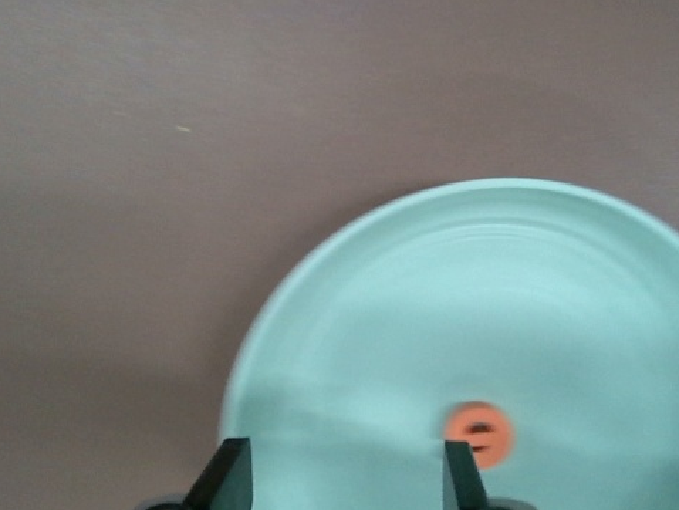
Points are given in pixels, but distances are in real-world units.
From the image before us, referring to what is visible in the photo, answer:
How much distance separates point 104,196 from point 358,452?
0.14 meters

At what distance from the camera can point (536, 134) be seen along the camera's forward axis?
20.5 cm

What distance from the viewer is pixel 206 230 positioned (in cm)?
21.5

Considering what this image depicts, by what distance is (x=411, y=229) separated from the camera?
7.71 inches

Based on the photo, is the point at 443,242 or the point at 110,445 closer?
the point at 443,242

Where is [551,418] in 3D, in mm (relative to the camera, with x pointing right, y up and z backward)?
(84, -64, -208)

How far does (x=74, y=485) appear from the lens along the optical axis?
22.8 cm

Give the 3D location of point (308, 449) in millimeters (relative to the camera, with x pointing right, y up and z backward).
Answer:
(-12, -76, -213)

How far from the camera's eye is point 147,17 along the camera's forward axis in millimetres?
209

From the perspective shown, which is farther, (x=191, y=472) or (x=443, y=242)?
(x=191, y=472)

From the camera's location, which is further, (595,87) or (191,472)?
(191,472)

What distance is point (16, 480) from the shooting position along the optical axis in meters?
0.23

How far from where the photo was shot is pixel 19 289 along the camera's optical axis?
222 millimetres

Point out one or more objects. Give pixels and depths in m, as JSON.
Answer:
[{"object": "green plate", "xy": [611, 296], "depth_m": 0.200}]

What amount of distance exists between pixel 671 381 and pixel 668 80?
0.380 feet

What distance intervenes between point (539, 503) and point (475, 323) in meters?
0.08

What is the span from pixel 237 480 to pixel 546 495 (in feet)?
0.44

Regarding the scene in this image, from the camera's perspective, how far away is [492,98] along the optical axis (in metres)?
0.20
